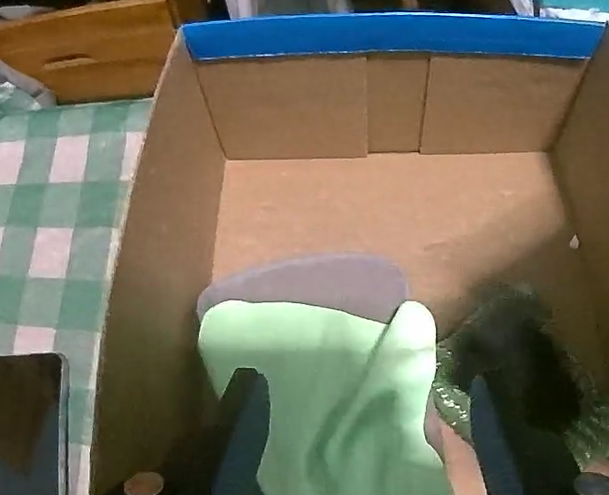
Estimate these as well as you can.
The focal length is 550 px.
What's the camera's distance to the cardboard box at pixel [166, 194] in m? 0.243
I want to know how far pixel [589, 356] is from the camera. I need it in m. 0.260
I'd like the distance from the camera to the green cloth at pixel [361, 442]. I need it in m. 0.201
